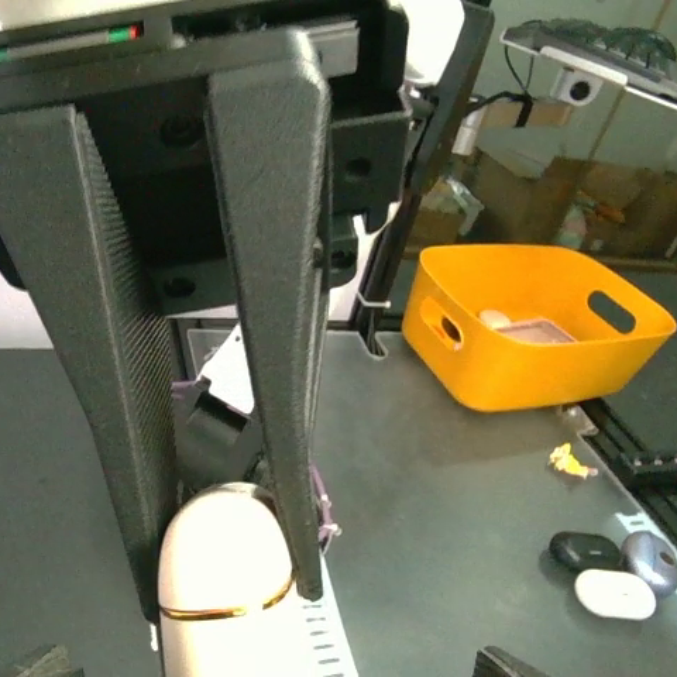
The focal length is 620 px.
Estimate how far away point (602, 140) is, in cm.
290.3
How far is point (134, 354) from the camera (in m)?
0.115
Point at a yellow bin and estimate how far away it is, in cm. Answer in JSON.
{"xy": [501, 373], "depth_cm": 68.0}
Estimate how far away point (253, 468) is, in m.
0.426
